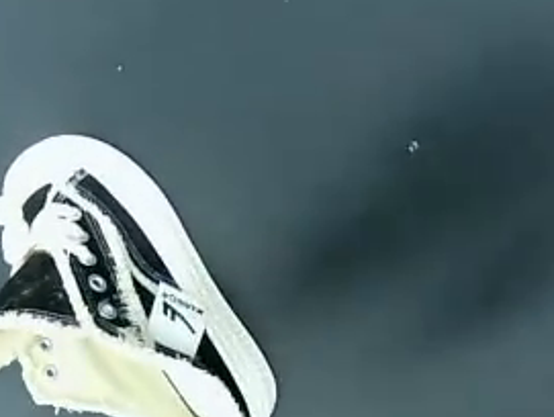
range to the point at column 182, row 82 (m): 0.278
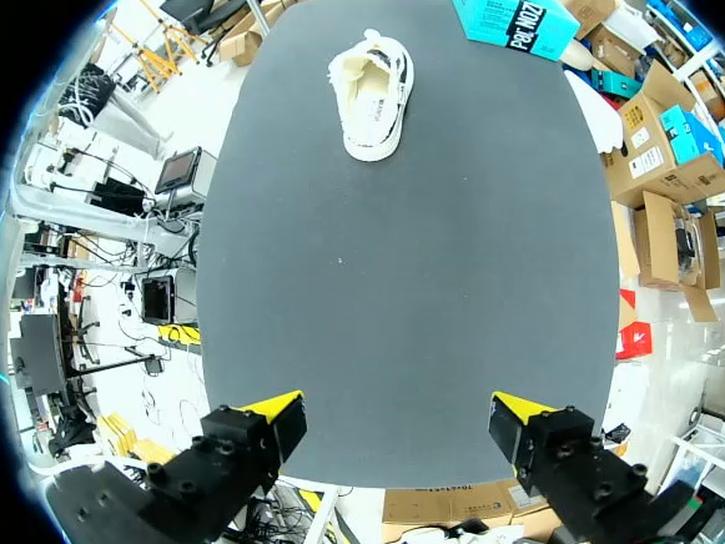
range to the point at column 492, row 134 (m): 0.330
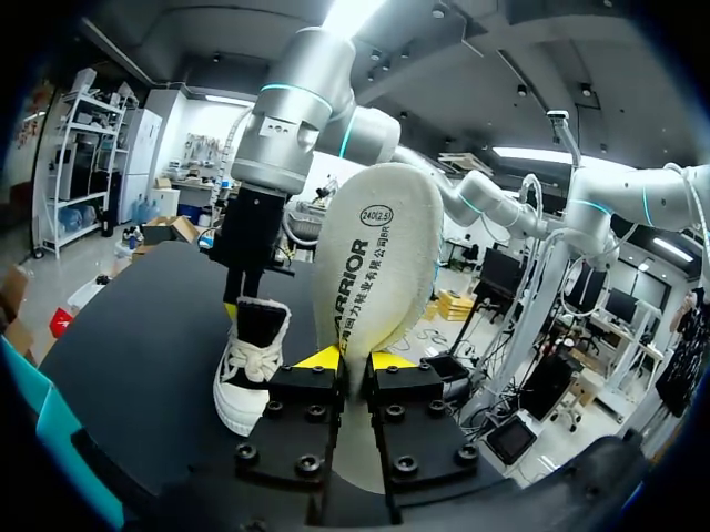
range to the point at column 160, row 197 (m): 2.588
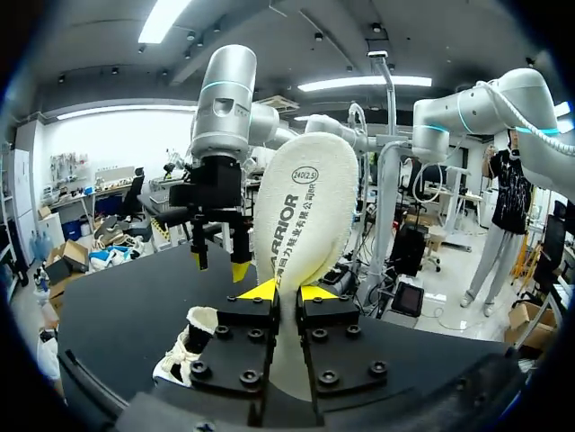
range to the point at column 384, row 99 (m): 4.001
